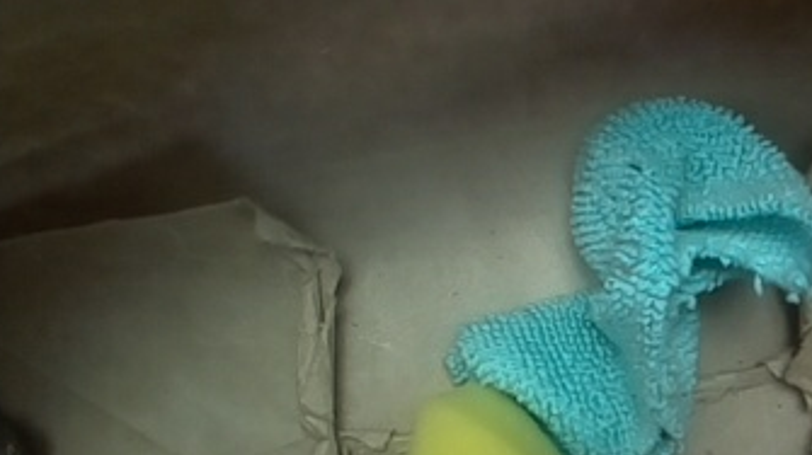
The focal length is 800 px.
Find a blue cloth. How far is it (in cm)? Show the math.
Pixel: (687, 204)
Edges: (568, 451), (775, 146)
Apparent size = √((775 - 568)² + (451 - 146)²) = 369 px
Physical size ≈ 7.0 cm
Distance = focal length × physical size / apparent size = 800 × 7.0 / 369 = 15.2 cm
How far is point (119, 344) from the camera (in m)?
0.169
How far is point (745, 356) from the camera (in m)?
0.178
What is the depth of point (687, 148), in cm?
15.6
